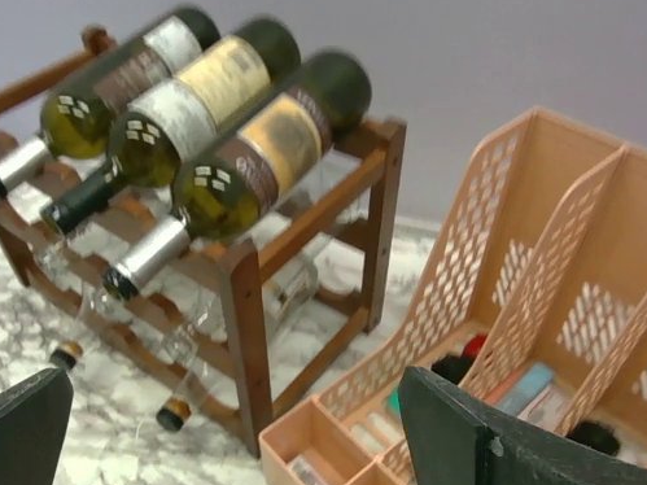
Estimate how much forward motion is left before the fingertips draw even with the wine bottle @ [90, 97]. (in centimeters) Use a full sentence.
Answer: The axial distance from the jaws to the wine bottle @ [90, 97] is 39.4cm.
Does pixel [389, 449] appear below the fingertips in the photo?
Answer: Yes.
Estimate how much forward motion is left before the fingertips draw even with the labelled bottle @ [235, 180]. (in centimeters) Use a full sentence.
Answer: The axial distance from the jaws to the labelled bottle @ [235, 180] is 25.7cm.
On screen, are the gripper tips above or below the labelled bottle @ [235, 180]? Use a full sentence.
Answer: In the image, the gripper tips are below the labelled bottle @ [235, 180].
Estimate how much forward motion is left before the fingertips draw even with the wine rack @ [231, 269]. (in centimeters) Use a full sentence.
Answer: The axial distance from the jaws to the wine rack @ [231, 269] is 18.3cm.
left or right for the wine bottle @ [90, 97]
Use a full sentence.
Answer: To center on the wine bottle @ [90, 97], the arm must translate left.
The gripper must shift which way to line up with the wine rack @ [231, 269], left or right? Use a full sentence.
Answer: With respect to the fingers, the wine rack @ [231, 269] is located on the left.
